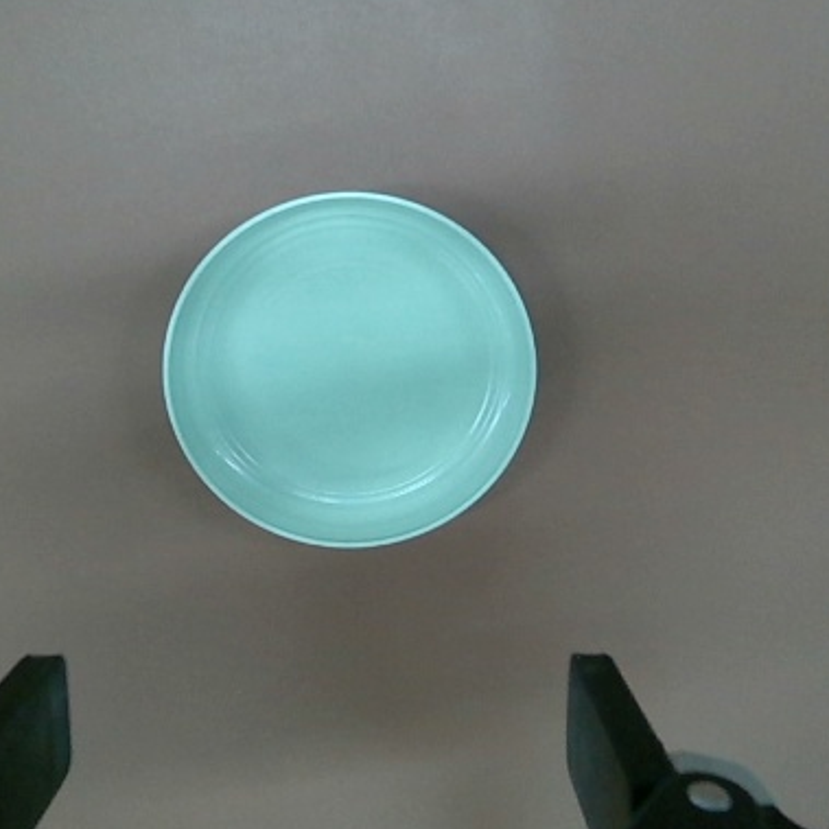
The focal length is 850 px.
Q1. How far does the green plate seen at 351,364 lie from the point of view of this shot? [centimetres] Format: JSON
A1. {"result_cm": 47.1}

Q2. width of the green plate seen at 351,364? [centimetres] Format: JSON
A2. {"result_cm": 19.8}

